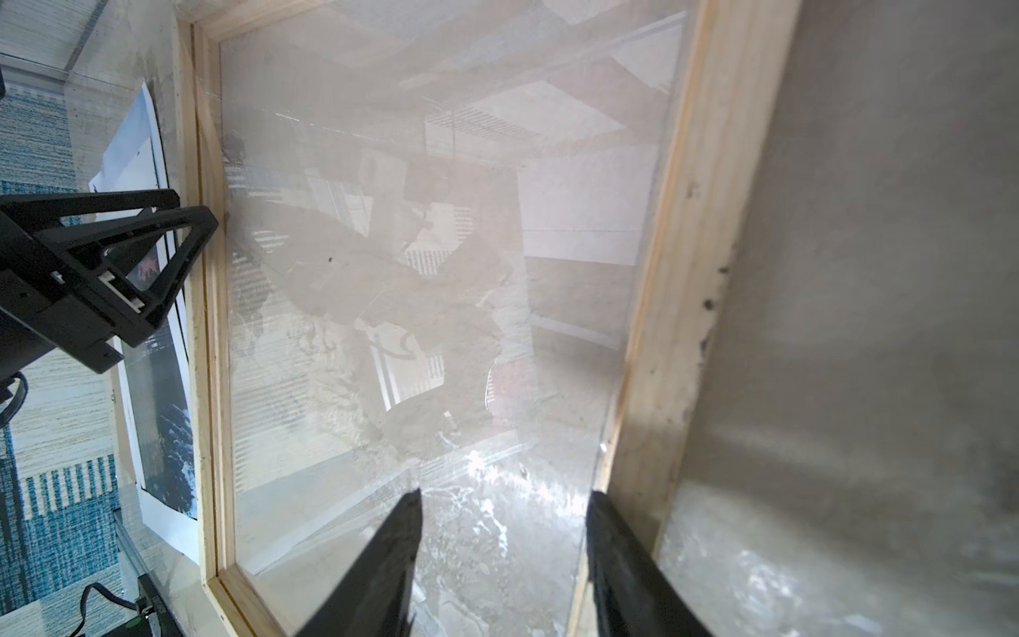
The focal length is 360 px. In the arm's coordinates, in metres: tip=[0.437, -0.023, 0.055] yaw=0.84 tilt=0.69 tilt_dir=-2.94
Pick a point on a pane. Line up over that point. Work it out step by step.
Pane: at (443, 138)
Going straight down, the gripper lands at: (558, 461)
Gap right in the image ~ -0.048 m
Gap up in the image ~ 0.111 m
Image right, in the arm's axes = (cos(yaw), sin(yaw)) = (cos(0.84), sin(0.84)) = (0.667, 0.745)
Image up, in the arm's axes = (-sin(yaw), cos(yaw)) = (-0.745, 0.667)
Move = gap right * image right + gap up * image up = -0.048 * (0.667, 0.745) + 0.111 * (-0.745, 0.667) = (-0.115, 0.038) m
Goal = tip + move = (0.437, -0.023) + (-0.115, 0.038) = (0.322, 0.015) m
Length of the move = sqrt((-0.115)**2 + 0.038**2) = 0.121 m
Lined up before the move (within 0.02 m)? 0.121 >= 0.02, so no
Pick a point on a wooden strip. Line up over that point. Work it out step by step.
Wooden strip: at (228, 23)
Going straight down, the gripper lands at: (558, 461)
Gap right in the image ~ -0.217 m
Gap up in the image ~ 0.208 m
Image right, in the arm's axes = (cos(yaw), sin(yaw)) = (cos(0.84), sin(0.84)) = (0.667, 0.745)
Image up, in the arm's axes = (-sin(yaw), cos(yaw)) = (-0.745, 0.667)
Move = gap right * image right + gap up * image up = -0.217 * (0.667, 0.745) + 0.208 * (-0.745, 0.667) = (-0.300, -0.023) m
Goal = tip + move = (0.437, -0.023) + (-0.300, -0.023) = (0.137, -0.046) m
Length of the move = sqrt((-0.300)**2 + (-0.023)**2) = 0.301 m
Lined up before the move (within 0.02 m)? 0.301 >= 0.02, so no
